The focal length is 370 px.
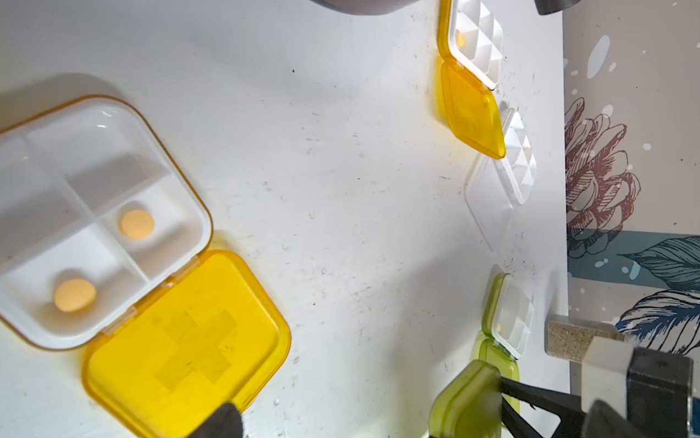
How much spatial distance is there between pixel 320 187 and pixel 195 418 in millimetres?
126

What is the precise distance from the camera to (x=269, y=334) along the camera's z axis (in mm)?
209

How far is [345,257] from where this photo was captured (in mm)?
249

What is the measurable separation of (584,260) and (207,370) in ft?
2.11

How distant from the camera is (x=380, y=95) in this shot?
0.882 ft

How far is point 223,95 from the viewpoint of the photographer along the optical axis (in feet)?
0.64

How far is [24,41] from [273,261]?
12.6 centimetres

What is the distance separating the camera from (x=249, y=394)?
0.20m

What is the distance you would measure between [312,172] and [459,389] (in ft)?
0.53

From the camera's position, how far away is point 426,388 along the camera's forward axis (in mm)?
313

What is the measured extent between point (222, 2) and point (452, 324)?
29.0cm

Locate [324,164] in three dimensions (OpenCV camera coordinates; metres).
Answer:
(-0.014, -0.032, 0.236)

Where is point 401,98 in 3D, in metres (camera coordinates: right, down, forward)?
(0.042, -0.089, 0.284)

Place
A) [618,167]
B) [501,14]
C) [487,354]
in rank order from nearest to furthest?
[487,354] < [501,14] < [618,167]

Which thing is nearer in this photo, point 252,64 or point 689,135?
point 252,64

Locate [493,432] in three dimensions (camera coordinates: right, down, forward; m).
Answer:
(0.103, 0.142, 0.253)

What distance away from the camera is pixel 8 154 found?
0.442 ft

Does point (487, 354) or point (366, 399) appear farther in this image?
point (487, 354)

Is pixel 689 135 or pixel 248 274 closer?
pixel 248 274

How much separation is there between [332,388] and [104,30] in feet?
0.68

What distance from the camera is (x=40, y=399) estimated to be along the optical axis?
15.5cm

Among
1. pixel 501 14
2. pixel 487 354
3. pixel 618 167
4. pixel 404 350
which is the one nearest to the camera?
pixel 404 350

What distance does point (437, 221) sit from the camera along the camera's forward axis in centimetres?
32.1
